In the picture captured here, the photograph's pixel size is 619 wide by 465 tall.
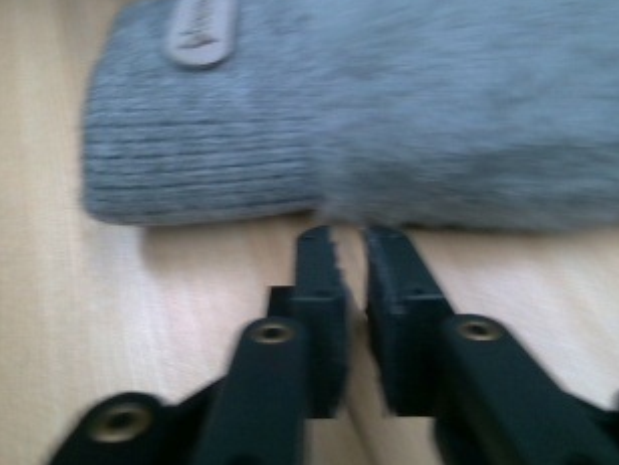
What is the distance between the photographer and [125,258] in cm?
12.7

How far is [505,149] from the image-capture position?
10.0 cm

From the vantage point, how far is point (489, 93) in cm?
10.1

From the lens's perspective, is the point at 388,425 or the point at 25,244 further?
the point at 25,244

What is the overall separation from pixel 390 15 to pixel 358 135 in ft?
0.11

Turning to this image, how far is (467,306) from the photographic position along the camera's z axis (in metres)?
0.11

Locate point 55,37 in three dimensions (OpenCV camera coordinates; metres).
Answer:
(-0.103, -0.079, 0.177)

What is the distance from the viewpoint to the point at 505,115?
100 mm

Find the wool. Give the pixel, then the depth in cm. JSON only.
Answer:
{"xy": [410, 119], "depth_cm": 10.2}

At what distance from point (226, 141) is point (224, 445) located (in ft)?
0.24

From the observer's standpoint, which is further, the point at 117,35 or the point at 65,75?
the point at 65,75

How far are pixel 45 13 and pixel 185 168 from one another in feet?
0.46

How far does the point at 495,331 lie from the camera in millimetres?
66

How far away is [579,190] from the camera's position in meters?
0.11

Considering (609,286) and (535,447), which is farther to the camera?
(609,286)

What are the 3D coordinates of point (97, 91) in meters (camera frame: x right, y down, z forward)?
(-0.052, -0.035, 0.107)

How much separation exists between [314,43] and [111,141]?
56mm

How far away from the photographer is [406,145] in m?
0.10
